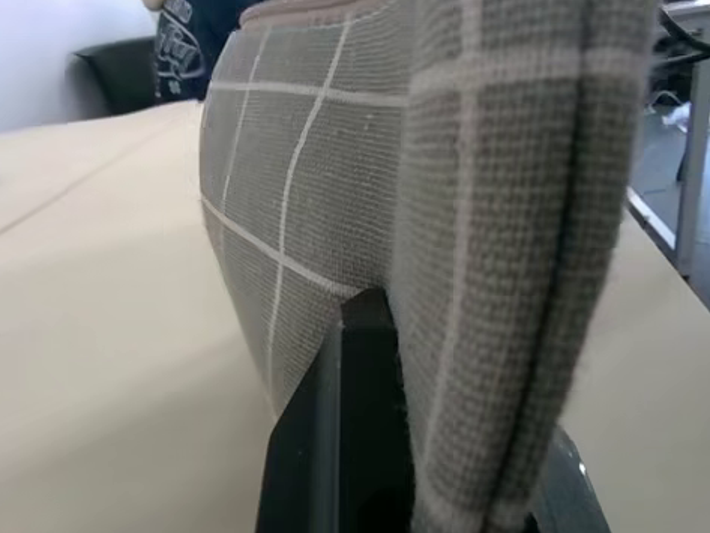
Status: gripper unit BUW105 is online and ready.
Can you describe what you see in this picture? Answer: Dark gripper fingers are up against a grey checked fabric item on a pale tabletop, with part of a person in dark printed clothing and a black chair in the background.
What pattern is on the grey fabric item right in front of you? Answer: A grid of pale lines
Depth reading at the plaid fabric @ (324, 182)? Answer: 9.9 cm
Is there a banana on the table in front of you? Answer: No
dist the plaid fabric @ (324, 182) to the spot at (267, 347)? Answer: 3.6 cm
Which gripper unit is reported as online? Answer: The gripper unit reported as online is BUW105.
